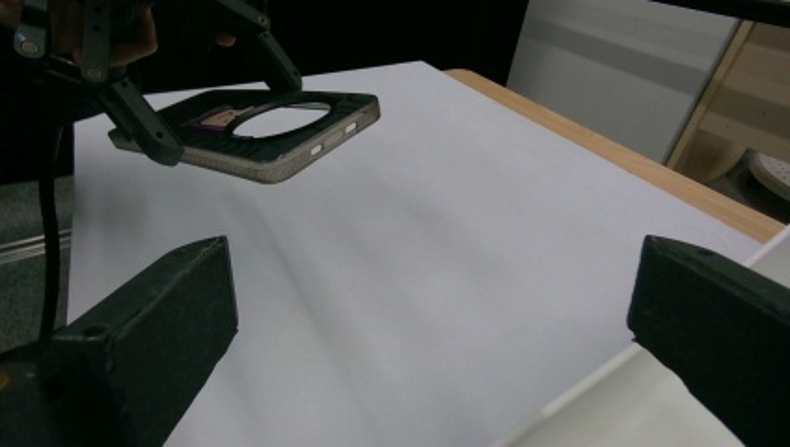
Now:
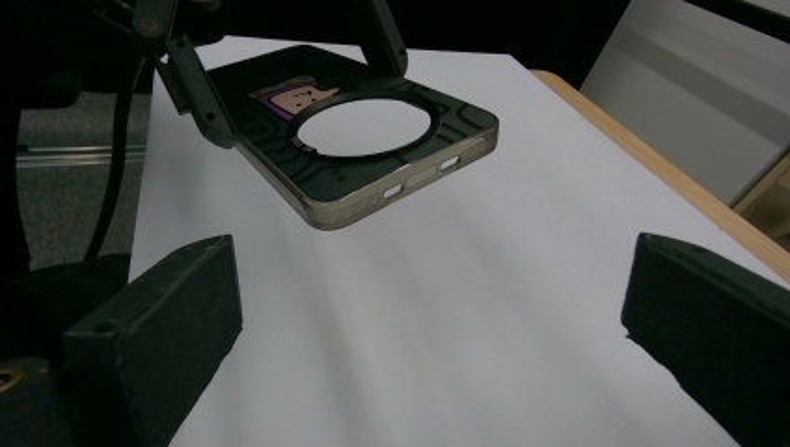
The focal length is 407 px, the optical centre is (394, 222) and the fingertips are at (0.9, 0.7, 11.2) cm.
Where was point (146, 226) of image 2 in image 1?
[80, 281]
